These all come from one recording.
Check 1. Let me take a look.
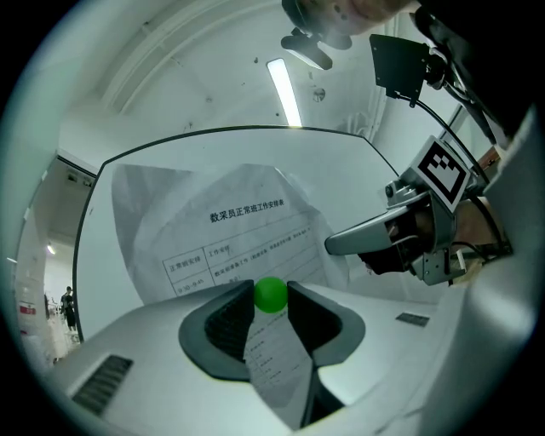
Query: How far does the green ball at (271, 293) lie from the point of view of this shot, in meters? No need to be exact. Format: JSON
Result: {"value_m": 0.11}
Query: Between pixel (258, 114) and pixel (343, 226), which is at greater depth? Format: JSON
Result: {"value": "pixel (258, 114)"}
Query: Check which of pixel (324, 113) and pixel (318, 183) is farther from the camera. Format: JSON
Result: {"value": "pixel (324, 113)"}
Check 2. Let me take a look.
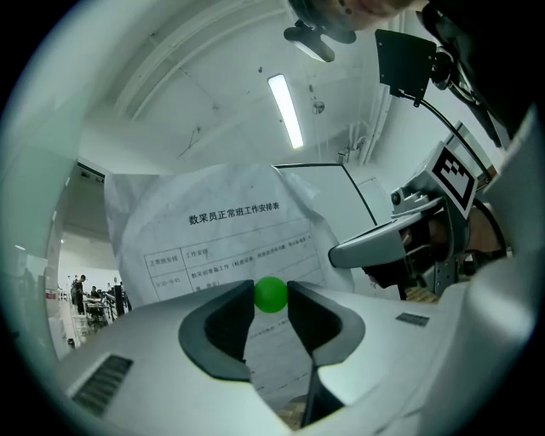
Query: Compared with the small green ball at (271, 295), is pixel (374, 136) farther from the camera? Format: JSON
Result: {"value": true}
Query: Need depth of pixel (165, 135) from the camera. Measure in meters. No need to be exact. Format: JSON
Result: {"value_m": 1.79}
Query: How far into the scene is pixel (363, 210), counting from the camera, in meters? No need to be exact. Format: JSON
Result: {"value_m": 0.65}
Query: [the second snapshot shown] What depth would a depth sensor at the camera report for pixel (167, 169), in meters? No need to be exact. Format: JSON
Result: {"value_m": 1.71}
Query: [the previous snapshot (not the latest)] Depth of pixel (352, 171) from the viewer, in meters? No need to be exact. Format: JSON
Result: {"value_m": 0.39}
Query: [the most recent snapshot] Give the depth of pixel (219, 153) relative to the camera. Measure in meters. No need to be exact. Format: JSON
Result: {"value_m": 2.60}
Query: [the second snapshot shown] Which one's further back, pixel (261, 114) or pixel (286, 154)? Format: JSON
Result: {"value": "pixel (286, 154)"}
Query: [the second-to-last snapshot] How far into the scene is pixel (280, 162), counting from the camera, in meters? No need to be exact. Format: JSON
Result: {"value_m": 0.34}
